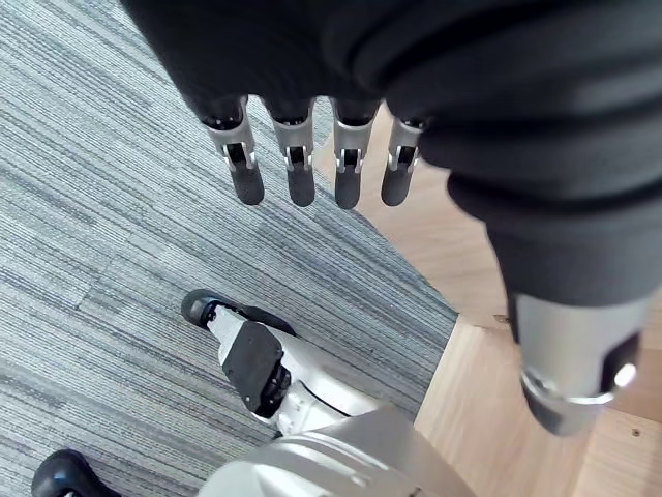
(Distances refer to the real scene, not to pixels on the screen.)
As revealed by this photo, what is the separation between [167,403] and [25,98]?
1.638 feet

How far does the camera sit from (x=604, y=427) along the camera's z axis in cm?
63.7

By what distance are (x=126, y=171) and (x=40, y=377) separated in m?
0.32

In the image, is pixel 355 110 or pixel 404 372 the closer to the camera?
pixel 355 110

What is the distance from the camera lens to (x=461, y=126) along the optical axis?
1.78 inches

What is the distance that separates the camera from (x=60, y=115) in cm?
47.2

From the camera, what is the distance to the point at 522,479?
0.58m

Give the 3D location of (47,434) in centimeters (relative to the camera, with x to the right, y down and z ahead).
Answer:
(-40.6, 24.5, 43.0)

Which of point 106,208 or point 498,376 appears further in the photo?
point 498,376

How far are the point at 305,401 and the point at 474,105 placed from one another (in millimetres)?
254

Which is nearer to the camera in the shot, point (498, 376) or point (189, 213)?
point (189, 213)

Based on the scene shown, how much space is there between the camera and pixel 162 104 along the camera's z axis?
0.52 meters

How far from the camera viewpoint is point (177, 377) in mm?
489

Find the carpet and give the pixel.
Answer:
[92, 207]

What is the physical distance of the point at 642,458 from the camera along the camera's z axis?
56.1cm

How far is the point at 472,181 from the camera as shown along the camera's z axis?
4.9 centimetres

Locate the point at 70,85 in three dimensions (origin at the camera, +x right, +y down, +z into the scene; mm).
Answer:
(-414, -263, 480)

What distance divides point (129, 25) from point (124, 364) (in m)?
0.54
